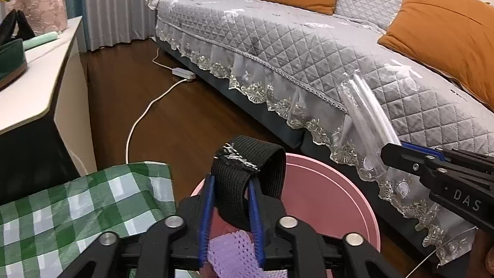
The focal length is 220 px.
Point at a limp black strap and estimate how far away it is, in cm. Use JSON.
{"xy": [245, 157], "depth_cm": 11.6}
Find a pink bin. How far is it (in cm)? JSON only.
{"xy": [317, 194], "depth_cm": 32.3}
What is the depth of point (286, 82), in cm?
58.3
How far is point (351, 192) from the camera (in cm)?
27.4
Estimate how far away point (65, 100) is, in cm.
24.8
